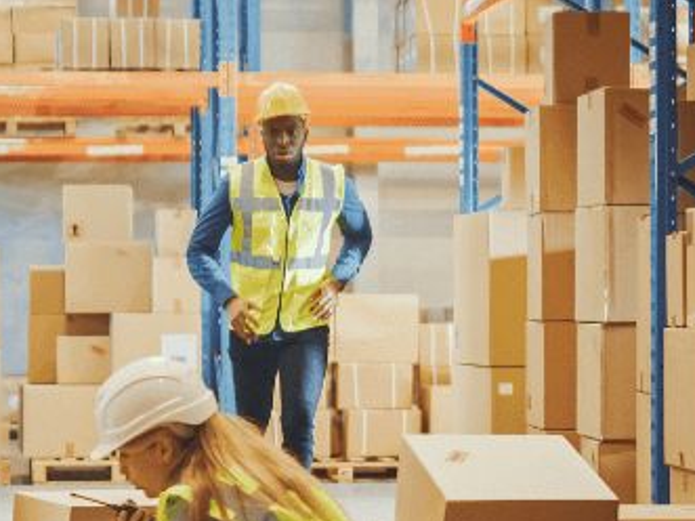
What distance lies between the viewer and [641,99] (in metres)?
8.52

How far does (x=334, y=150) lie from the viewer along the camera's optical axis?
1729 centimetres

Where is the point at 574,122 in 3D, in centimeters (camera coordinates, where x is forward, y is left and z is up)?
(944, -103, 62)

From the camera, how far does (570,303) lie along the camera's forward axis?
9.32 meters

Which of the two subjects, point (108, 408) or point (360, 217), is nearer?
point (108, 408)

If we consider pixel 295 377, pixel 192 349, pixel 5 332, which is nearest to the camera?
pixel 295 377

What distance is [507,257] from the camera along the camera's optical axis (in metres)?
10.3

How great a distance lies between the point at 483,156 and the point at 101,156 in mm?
3588

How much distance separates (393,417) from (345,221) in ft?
19.3

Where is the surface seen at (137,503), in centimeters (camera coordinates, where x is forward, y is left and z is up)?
(536, 55, -64)

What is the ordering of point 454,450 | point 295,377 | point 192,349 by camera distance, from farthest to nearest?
point 192,349
point 295,377
point 454,450

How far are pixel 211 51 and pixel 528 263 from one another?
5613 mm

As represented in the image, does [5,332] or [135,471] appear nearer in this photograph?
[135,471]

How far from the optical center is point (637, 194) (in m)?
8.49

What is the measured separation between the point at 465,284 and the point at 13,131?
22.1 feet

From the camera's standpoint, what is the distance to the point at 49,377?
1366 centimetres

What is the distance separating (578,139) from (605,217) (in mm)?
484

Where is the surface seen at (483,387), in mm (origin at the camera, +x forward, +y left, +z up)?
(10393, -688, -643)

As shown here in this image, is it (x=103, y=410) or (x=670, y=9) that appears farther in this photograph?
(x=670, y=9)

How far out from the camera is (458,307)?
35.6ft

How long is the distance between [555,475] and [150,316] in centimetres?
804

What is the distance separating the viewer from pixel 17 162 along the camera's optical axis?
718 inches

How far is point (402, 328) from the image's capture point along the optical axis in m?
13.8
